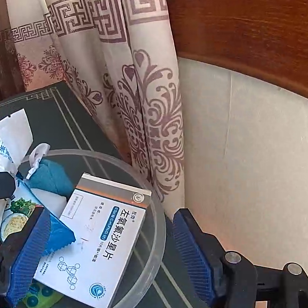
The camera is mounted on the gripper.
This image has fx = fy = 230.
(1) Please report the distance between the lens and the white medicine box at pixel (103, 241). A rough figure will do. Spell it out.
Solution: Sixteen centimetres.
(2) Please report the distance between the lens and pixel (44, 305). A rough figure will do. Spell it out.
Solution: Fourteen centimetres.
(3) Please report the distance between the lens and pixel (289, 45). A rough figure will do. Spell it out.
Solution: Ten centimetres.
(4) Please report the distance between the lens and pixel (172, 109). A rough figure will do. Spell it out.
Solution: Eighteen centimetres.
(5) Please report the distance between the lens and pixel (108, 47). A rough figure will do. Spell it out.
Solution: Nineteen centimetres.
